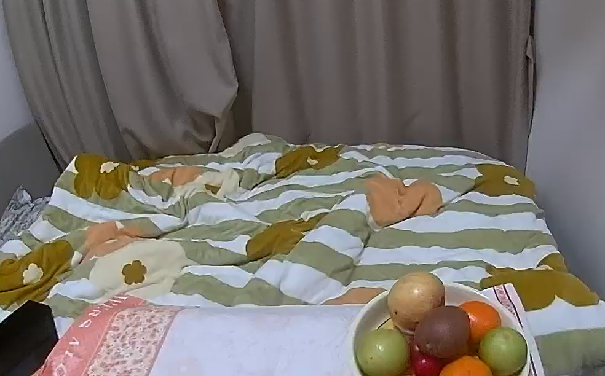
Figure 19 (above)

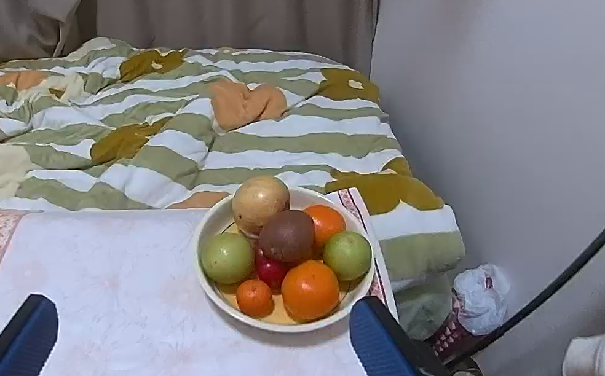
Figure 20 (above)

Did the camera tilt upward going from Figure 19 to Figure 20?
no

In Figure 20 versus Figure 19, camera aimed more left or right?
right

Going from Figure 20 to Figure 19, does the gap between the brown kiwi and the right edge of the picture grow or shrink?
shrink

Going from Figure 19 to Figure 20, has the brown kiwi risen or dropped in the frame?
risen

